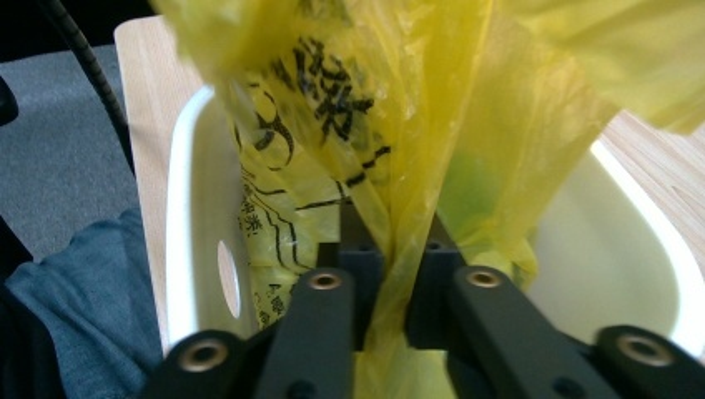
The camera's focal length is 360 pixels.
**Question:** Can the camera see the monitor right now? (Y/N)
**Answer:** N

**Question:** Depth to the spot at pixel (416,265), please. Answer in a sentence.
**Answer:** The camera is 8.2 cm from the spot at pixel (416,265).

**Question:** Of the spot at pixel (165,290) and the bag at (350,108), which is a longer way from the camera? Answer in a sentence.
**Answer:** The spot at pixel (165,290) is deeper.

